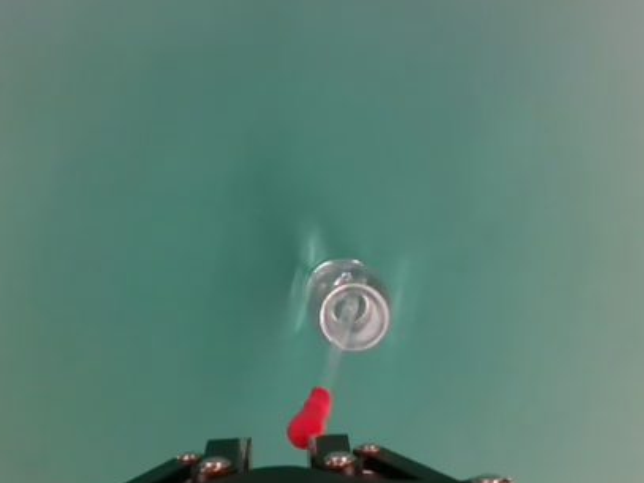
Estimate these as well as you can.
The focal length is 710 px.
**Question:** How far is point 492,162 from me, looking through this camera? No need to be exact.
**Answer:** about 0.45 m

**Question:** Quick check: how far is point 480,46 from point 40,423? No need to be exact.
**Answer:** about 0.36 m

**Question:** Give the 3D distance separating point 73,279 and point 492,162. No need to be exact.
**Answer:** about 0.27 m

**Question:** Estimate the camera's range to point 549,37. No need to be exact.
**Answer:** about 0.44 m

**Question:** Give me the depth of point 480,46. No need to be exact.
**Answer:** about 0.44 m

**Question:** Compute the depth of point 40,423 in camera coordinates. No need to be exact.
**Answer:** about 0.45 m

